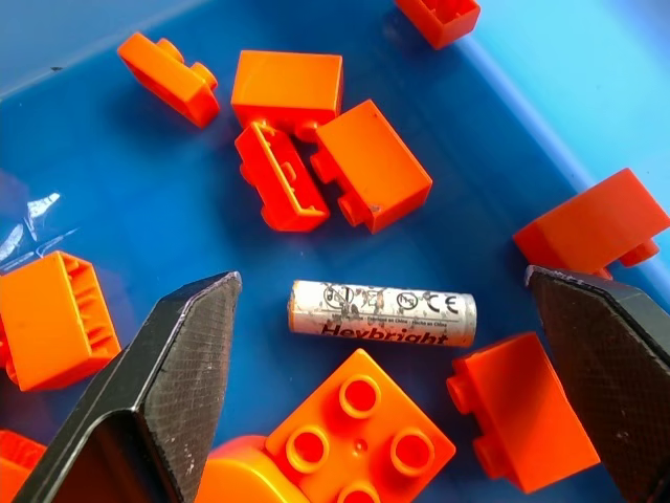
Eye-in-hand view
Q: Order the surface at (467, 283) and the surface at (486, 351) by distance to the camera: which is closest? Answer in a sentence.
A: It's the surface at (486, 351).
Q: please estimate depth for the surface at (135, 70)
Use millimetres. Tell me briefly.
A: Estimated at 138 mm.
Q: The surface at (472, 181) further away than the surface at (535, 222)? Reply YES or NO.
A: YES
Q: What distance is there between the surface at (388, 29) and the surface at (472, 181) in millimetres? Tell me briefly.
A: Roughly 64 mm in a straight line.
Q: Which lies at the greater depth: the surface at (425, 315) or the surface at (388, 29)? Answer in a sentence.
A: The surface at (388, 29), it's more distant.
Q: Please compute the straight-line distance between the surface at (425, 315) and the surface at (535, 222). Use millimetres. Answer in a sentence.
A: They're about 39 mm apart.
